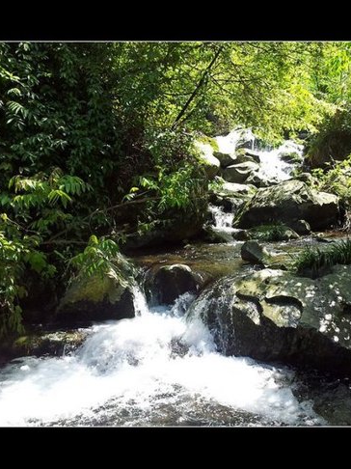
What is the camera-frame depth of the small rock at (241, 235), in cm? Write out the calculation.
Opposite edges: (232, 235), (249, 235)
Actual span across the view ≈ 33.5 cm
Span in the image = 249 − 232 = 17 px
Focal length ≈ 400 px
Distance = focal length × actual span / span in the image = 400 × 33.5 / 17 = 788.2 cm
